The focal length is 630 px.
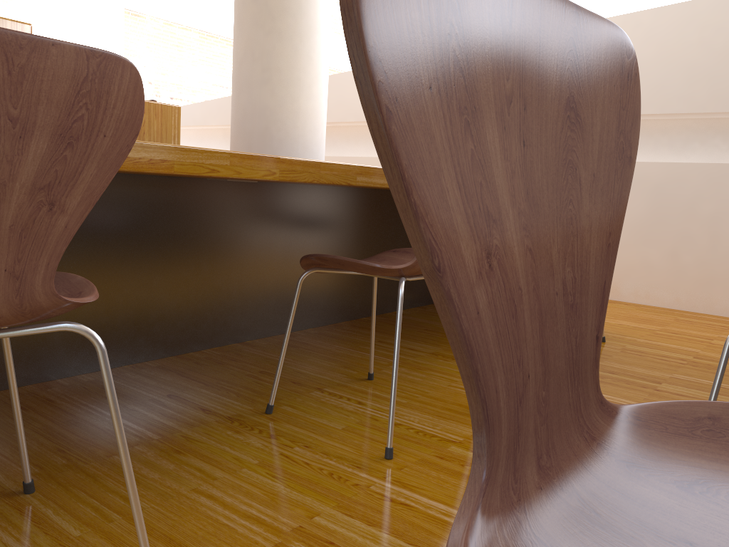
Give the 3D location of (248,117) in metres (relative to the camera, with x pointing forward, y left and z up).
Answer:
(2.68, 0.49, 0.66)

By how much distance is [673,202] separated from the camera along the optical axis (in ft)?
11.2

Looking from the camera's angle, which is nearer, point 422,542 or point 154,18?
point 422,542

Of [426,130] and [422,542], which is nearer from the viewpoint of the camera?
[426,130]

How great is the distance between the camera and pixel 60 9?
6167 mm

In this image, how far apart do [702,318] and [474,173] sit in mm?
3342

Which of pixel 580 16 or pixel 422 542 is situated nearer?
pixel 580 16

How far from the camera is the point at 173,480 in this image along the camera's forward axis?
1163 millimetres

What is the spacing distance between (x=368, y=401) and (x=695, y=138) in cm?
284

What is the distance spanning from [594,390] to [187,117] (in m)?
5.99

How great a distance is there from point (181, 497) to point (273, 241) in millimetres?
1258

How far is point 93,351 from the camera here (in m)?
1.76

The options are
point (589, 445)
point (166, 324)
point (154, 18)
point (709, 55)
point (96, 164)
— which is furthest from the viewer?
point (154, 18)

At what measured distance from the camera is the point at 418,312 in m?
2.94

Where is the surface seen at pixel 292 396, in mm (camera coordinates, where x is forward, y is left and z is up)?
(1666, 189, -324)

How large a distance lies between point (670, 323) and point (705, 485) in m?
2.88

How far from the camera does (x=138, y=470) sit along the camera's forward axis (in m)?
1.20

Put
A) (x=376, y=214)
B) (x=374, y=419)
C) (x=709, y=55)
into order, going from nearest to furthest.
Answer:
(x=374, y=419), (x=376, y=214), (x=709, y=55)

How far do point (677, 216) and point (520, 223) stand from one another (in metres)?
3.45

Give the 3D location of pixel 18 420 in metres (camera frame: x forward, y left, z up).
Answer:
(1.04, 0.57, -0.24)

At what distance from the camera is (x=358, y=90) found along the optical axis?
25 centimetres

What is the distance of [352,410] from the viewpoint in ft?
5.20

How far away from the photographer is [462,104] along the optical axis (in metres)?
0.31
